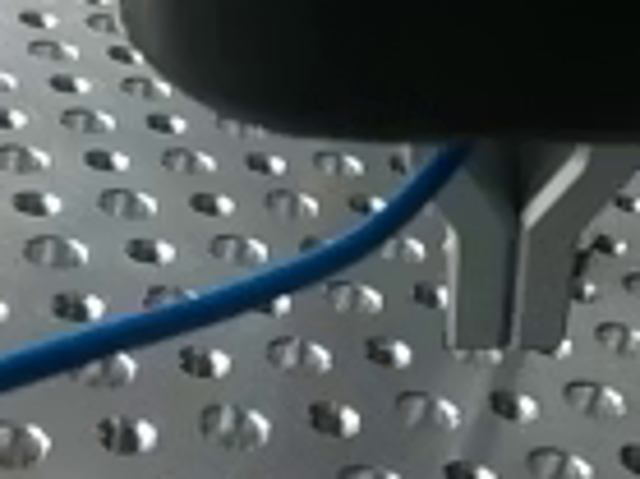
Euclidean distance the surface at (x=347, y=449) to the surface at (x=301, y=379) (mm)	15
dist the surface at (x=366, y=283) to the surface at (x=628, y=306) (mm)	45
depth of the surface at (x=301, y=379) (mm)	194
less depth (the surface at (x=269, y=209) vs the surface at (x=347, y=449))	surface at (x=347, y=449)
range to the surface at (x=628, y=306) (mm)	230
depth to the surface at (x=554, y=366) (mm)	209
